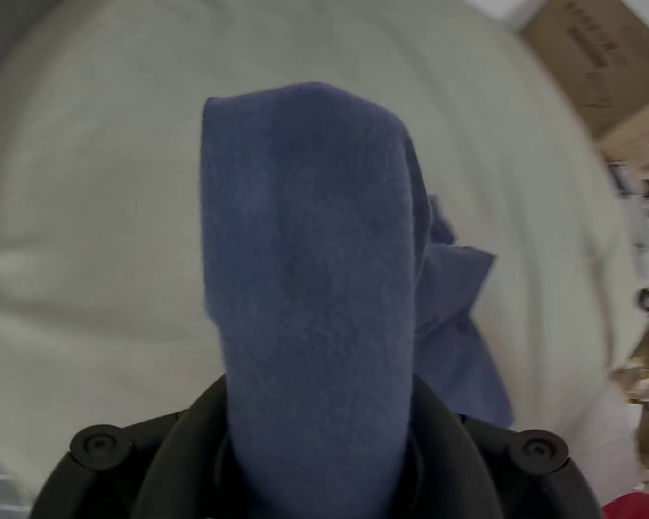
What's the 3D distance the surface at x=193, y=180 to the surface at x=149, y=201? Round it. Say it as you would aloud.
four centimetres
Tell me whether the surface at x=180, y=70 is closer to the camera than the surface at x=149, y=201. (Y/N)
N
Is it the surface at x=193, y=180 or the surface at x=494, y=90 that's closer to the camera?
the surface at x=193, y=180
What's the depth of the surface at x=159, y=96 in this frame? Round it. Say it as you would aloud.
nineteen centimetres
